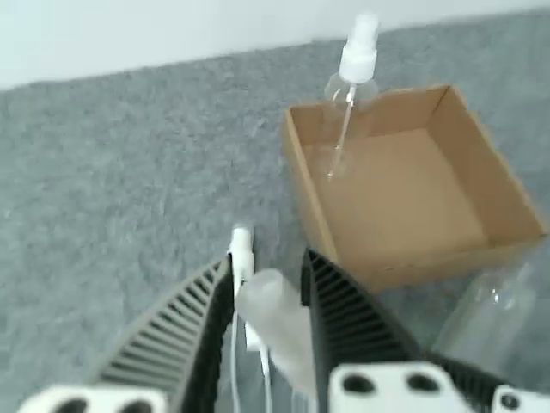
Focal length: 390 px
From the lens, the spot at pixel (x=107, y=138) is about 36.7 cm away.
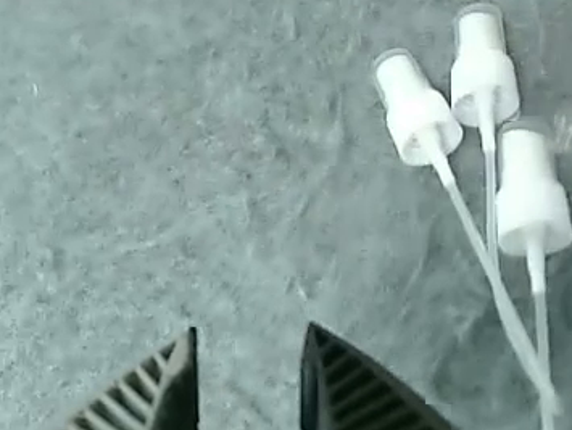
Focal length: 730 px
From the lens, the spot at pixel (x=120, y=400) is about 10.5 cm away.
